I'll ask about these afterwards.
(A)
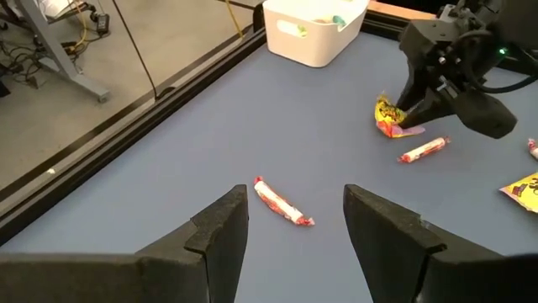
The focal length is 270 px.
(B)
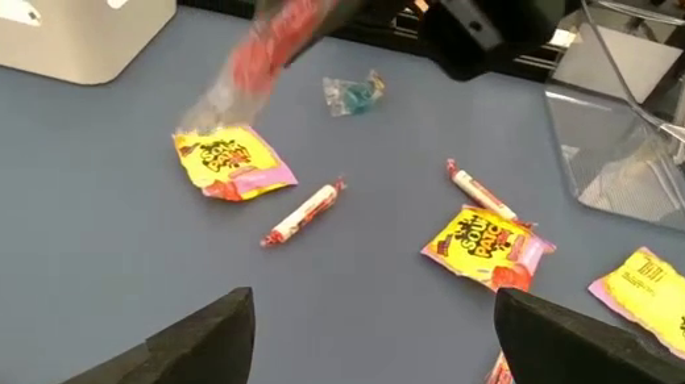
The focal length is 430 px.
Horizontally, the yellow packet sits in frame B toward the right.
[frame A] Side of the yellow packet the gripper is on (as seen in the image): left
